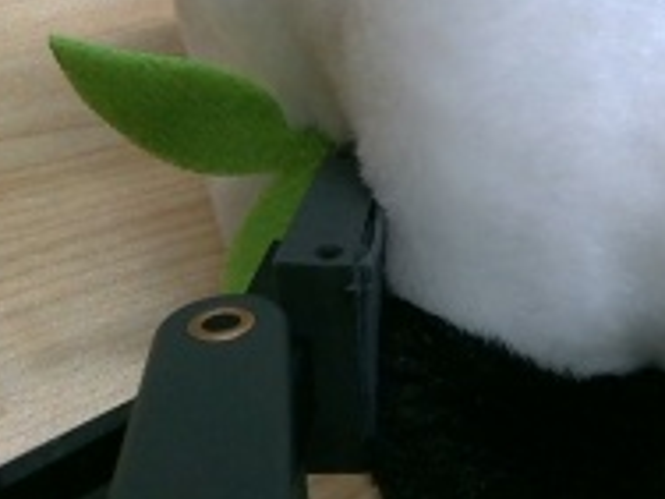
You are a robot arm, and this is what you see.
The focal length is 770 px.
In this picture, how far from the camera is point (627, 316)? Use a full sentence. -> The range from the camera to point (627, 316) is 9.8 cm.
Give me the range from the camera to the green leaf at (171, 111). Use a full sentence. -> Along the camera's viewing axis, the green leaf at (171, 111) is 10.8 cm out.
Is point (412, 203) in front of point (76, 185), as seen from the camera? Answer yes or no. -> yes
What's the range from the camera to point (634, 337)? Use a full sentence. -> Measured from the camera, point (634, 337) is 10.0 cm away.
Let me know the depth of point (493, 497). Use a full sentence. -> Point (493, 497) lies at roughly 9.5 cm from the camera.
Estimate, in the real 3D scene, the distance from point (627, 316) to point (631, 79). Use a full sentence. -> The direct distance between point (627, 316) and point (631, 79) works out to 3.2 cm.
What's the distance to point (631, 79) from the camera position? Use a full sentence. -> The depth at point (631, 79) is 8.7 cm.
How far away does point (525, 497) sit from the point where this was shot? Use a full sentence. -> The camera sees point (525, 497) at a depth of 9.5 cm.
